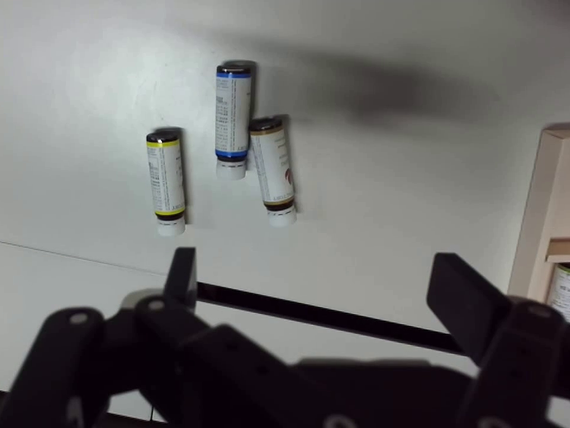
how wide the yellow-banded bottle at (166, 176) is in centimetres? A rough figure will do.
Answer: 2 cm
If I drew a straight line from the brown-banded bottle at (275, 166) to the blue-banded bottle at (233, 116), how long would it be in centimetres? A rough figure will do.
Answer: 5 cm
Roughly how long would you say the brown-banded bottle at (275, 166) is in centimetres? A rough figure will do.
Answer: 8 cm
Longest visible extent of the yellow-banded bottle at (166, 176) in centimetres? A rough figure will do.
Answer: 8 cm
